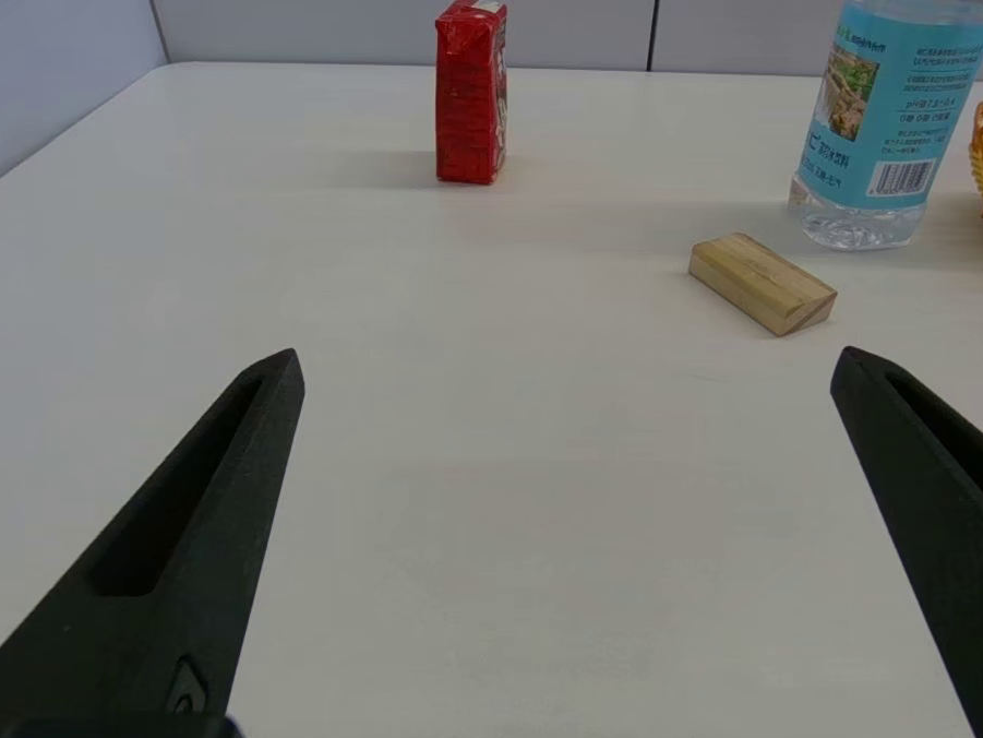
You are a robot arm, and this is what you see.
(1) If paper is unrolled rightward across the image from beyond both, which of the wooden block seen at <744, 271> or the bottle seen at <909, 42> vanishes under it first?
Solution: the wooden block
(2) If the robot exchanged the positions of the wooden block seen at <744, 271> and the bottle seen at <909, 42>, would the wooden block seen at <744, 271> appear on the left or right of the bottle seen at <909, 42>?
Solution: right
